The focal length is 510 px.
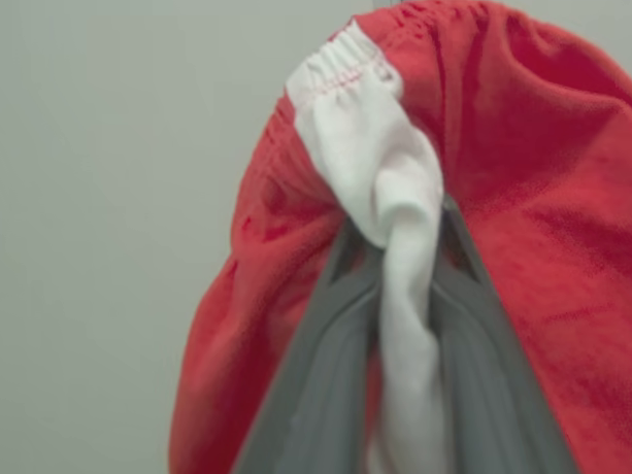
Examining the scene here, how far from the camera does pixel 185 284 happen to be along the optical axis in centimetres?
49.2

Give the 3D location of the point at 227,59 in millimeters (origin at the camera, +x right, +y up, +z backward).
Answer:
(-78, 157, -450)

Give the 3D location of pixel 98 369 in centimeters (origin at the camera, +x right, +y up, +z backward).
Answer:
(-18.6, -11.4, -49.7)

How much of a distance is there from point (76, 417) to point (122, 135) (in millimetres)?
253

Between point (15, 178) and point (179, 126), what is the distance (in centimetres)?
13.1

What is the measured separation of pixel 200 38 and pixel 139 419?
0.349m

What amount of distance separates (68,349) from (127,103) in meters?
0.218

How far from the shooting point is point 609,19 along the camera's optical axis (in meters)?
0.490

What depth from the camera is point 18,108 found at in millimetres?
435

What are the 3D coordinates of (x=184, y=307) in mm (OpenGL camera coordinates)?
(-116, -62, -497)

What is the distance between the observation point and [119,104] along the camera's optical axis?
0.445 meters

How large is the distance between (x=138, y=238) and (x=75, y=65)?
0.498 ft

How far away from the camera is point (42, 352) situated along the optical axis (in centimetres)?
48.6

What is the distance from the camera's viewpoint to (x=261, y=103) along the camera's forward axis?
46.3cm

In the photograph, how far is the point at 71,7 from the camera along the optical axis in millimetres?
423

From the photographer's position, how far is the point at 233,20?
443mm

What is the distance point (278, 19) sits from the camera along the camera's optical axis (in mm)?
449

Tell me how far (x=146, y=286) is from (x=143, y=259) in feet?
0.083
